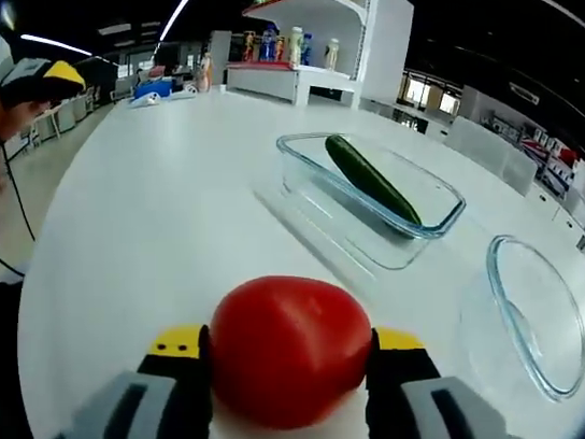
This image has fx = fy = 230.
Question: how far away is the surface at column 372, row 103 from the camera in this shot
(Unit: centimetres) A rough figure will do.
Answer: 238 centimetres

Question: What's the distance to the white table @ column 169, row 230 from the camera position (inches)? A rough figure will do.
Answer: 7 inches

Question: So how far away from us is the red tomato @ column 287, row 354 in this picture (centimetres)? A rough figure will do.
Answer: 6 centimetres

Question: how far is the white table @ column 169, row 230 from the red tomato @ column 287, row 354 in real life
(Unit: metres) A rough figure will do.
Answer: 0.17 metres

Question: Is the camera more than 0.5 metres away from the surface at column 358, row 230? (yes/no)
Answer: No

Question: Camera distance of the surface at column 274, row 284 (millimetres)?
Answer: 86 millimetres

